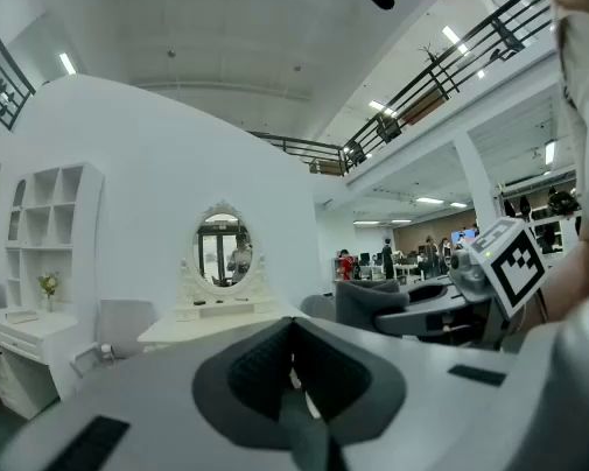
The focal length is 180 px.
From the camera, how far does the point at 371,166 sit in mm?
2873

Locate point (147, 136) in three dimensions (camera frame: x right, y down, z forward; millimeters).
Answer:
(-1251, -839, 1103)

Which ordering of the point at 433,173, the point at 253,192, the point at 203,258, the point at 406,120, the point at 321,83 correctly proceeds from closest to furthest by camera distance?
the point at 203,258
the point at 253,192
the point at 406,120
the point at 433,173
the point at 321,83

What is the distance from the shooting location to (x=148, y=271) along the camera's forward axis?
103.3 centimetres

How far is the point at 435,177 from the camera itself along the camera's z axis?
303.4cm

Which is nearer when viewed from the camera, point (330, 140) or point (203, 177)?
point (203, 177)

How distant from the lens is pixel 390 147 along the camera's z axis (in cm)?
244.4

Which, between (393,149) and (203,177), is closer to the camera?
(203,177)

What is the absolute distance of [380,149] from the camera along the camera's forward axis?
262.1 centimetres

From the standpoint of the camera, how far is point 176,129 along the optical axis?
47.38 inches

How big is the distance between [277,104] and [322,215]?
3.192m

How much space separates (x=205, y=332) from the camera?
2.702 ft

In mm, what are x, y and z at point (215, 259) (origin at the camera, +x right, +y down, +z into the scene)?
(-591, 181, 1238)

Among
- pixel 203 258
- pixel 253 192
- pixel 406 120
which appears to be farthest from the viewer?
pixel 406 120

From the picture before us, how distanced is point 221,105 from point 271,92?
140.7 cm

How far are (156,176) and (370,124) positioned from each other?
3.593 m

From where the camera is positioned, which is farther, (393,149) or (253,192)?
(393,149)

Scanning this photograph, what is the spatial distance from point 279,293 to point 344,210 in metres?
3.821

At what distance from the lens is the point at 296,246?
145.4 centimetres

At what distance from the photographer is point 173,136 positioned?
1187 millimetres

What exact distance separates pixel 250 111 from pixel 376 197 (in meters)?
4.009

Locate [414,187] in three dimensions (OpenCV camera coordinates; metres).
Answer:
(2.820, -1.117, 3.601)

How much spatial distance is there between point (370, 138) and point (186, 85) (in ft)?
14.955
